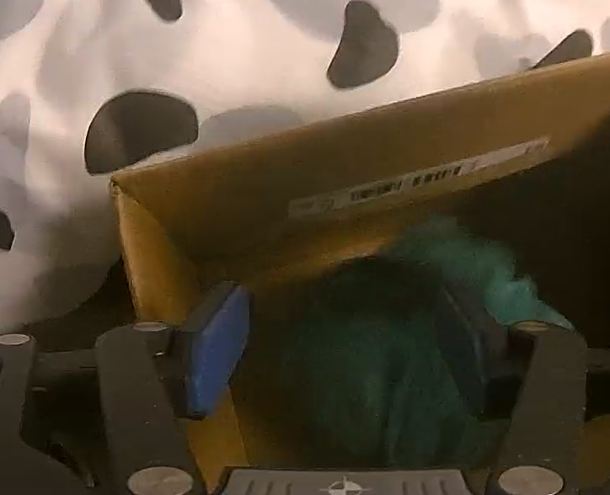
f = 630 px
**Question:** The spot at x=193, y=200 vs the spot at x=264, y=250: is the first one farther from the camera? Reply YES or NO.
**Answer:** NO

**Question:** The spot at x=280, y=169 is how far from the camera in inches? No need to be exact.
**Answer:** Approximately 9 in

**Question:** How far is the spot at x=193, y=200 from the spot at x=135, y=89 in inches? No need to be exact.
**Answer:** Approximately 2 in

